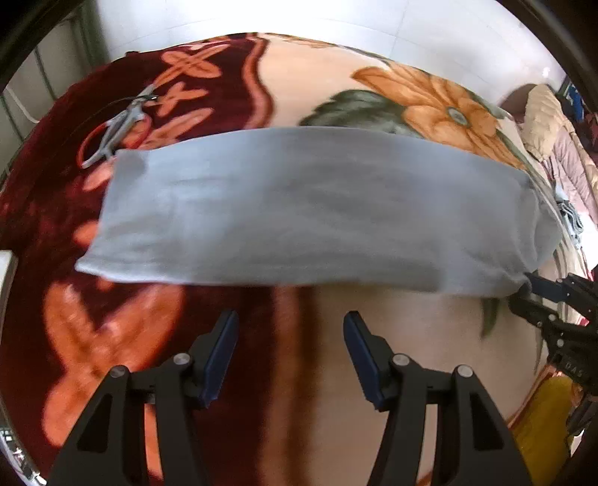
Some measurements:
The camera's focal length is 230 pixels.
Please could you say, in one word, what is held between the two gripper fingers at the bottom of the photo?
Nothing
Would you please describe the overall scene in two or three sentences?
A piece of plain grey fabric is spread across a dark red and cream blanket with a large floral pattern, and a pair of scissors lies near its upper left corner. Two open black gripper fingers reach in from the bottom, and part of another black robotic arm is at the right edge by the end of the fabric. Pale walls are visible in the background.
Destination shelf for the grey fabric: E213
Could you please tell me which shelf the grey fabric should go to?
Shelf E213
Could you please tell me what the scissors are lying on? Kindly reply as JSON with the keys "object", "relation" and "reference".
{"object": "scissors", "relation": "on", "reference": "floral blanket"}
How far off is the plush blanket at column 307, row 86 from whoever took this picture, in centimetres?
28 cm
